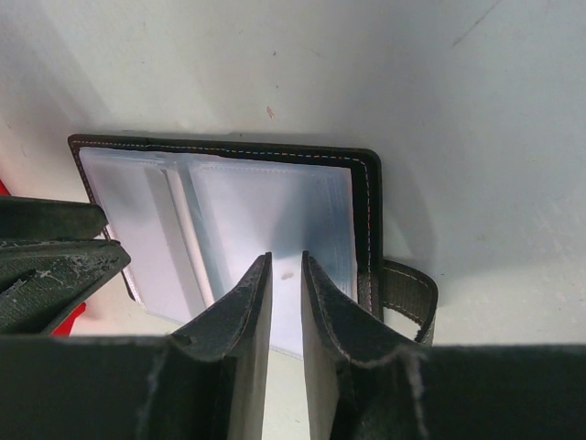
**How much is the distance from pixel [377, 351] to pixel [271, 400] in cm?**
19

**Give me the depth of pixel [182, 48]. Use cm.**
14

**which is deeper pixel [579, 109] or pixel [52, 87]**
pixel [52, 87]

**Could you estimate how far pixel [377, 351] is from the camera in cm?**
7

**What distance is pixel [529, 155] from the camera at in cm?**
10

